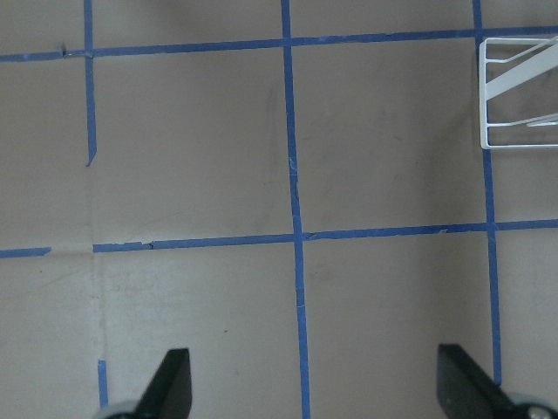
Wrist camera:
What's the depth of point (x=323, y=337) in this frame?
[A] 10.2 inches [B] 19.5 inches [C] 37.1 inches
[B]
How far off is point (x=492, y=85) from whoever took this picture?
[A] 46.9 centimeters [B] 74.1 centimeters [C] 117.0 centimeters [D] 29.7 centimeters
[A]
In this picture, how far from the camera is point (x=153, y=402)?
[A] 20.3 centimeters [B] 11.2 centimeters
[B]
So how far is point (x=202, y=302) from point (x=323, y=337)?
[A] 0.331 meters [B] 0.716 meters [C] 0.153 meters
[C]
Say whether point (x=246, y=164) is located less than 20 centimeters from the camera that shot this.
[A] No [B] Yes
[A]
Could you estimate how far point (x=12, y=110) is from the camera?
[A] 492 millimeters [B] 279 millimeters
[A]
